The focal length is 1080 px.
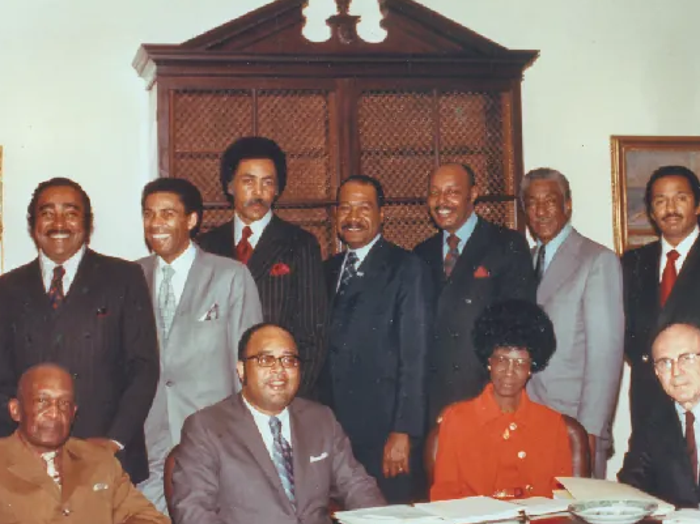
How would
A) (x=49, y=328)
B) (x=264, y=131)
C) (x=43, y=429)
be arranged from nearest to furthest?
1. (x=43, y=429)
2. (x=49, y=328)
3. (x=264, y=131)

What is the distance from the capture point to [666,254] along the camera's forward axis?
4.20 m

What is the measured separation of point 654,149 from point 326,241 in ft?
6.44

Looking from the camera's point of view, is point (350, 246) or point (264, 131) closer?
point (350, 246)

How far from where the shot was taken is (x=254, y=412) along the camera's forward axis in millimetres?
3328

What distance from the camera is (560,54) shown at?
5.78 meters

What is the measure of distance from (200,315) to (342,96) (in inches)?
62.5

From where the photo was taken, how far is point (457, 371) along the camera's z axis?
13.5 feet

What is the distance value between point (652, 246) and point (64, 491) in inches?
97.1

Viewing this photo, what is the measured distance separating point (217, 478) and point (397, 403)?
0.98 m

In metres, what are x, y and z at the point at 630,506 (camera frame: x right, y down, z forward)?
(0.70, 0.61, 2.67)

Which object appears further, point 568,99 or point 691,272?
point 568,99

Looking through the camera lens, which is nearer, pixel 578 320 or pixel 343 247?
pixel 578 320

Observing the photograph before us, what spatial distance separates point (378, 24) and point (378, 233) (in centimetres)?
174

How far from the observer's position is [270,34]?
5.02 meters

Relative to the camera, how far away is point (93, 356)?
147 inches

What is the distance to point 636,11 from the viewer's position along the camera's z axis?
5841 millimetres

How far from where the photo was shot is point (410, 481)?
4.03 m

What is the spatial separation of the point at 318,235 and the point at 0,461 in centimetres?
227

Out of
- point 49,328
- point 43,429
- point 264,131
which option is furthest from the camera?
point 264,131

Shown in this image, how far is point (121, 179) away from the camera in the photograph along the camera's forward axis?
5.28m

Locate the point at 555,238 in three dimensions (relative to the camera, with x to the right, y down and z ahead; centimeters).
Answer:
(84, -10, 439)

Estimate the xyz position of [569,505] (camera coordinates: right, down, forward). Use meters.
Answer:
(0.57, 0.63, 2.78)
